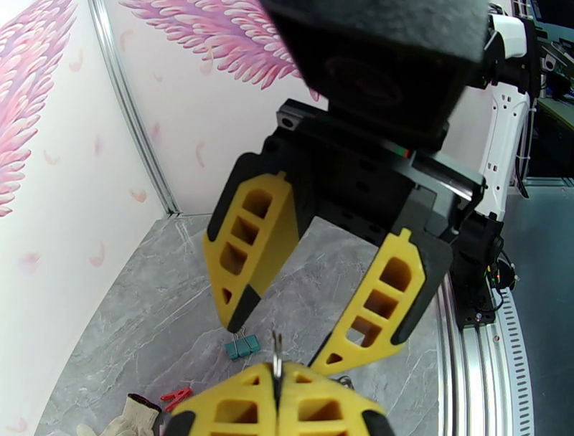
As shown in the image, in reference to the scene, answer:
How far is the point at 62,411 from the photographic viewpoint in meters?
0.368

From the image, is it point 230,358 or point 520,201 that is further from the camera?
point 520,201

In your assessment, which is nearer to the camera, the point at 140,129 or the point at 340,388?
the point at 340,388

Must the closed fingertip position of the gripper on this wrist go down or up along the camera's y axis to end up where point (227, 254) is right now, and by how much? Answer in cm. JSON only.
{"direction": "up", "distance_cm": 3.6}

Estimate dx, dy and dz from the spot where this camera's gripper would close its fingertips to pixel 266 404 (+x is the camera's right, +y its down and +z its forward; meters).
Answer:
(-0.006, -0.004, -0.025)

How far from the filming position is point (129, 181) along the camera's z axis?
764 mm

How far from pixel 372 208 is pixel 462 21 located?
10.3 centimetres

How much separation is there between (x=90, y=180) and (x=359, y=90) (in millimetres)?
756

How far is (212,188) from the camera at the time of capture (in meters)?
0.855

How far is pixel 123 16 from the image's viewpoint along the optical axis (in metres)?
0.565

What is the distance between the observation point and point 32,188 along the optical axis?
1.514ft

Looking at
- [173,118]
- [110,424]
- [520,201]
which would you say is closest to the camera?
[110,424]

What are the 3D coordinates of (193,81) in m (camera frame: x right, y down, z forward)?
(-0.219, -0.357, 0.666)

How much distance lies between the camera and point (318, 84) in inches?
2.66

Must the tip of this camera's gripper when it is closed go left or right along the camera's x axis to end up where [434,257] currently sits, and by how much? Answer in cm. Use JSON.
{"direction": "right", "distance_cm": 5.2}

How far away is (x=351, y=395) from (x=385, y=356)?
0.113 ft

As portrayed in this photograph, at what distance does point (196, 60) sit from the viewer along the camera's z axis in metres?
0.630

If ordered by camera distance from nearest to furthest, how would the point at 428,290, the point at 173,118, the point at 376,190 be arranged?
the point at 428,290
the point at 376,190
the point at 173,118

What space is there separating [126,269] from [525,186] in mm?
1074

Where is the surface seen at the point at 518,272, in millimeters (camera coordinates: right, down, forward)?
(437, 89, 409)

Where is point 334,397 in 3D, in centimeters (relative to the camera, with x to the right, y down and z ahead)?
(1.4, 4.5, 6.8)

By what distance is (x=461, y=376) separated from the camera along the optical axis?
0.316m

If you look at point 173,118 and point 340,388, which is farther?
point 173,118

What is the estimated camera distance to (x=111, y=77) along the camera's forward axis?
2.168 ft

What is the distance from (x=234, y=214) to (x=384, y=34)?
92 mm

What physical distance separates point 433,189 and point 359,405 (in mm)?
84

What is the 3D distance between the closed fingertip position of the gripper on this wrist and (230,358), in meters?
0.389
